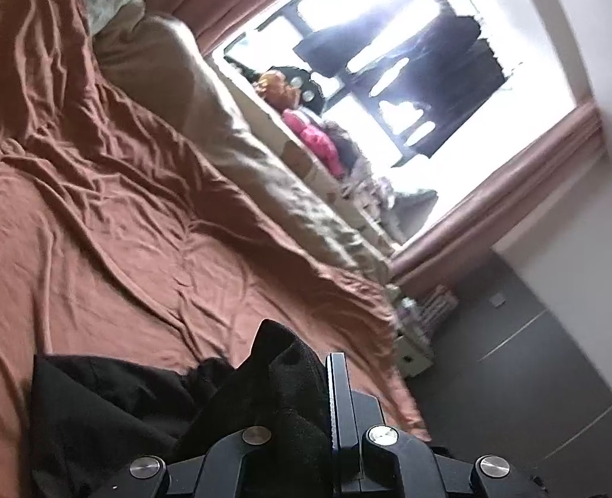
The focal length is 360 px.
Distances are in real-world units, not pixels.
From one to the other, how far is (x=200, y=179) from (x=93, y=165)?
0.299 m

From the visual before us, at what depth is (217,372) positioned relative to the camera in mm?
473

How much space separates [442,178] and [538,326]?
1.227 meters

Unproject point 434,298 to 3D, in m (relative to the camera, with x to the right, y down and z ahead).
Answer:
(0.798, 0.301, 2.114)

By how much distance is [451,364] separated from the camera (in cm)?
193.3

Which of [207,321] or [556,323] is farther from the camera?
[556,323]

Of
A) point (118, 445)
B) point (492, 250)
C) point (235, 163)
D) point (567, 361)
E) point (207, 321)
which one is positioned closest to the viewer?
point (118, 445)

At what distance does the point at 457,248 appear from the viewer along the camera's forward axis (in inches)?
79.20

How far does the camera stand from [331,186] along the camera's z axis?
1.879 meters

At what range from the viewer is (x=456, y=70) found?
6.171 feet

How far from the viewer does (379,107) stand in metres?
2.220

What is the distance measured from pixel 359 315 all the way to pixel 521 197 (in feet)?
4.902

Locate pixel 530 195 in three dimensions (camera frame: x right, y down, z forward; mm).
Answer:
(1420, -355, 1944)

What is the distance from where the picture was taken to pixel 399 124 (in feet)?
7.246

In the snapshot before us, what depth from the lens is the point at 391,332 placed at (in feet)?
3.944

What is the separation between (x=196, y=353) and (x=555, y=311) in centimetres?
194.7

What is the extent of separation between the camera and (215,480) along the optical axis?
0.217 feet

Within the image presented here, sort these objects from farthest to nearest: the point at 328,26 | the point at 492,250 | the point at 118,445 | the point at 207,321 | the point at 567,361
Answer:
1. the point at 492,250
2. the point at 328,26
3. the point at 567,361
4. the point at 207,321
5. the point at 118,445

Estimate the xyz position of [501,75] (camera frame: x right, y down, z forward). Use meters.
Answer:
(1.276, -1.162, 1.923)

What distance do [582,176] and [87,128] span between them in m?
2.755

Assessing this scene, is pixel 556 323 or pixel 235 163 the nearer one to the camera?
pixel 235 163

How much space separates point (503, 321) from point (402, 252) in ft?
2.457

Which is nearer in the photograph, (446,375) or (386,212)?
(446,375)
